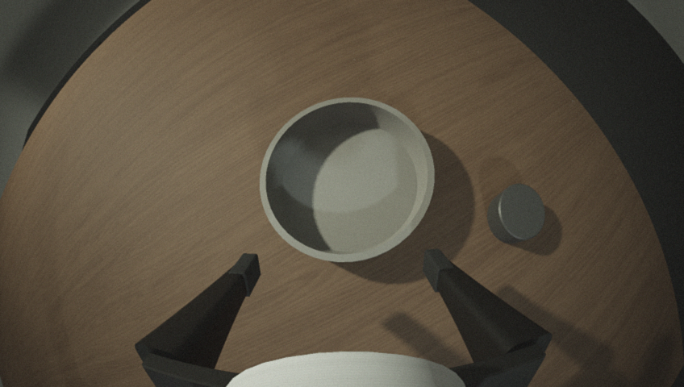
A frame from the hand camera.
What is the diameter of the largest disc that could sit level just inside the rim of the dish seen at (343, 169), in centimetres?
10.9
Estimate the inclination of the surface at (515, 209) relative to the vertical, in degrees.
90
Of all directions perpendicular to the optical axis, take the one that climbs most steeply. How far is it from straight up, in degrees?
71
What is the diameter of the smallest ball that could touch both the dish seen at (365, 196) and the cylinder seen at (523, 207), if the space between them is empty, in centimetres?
4.7
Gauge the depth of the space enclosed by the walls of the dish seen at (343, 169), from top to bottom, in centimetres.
2.3
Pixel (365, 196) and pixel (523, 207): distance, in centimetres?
11.2
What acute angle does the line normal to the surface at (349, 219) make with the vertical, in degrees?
0
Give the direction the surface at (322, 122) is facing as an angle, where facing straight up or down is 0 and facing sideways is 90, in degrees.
76
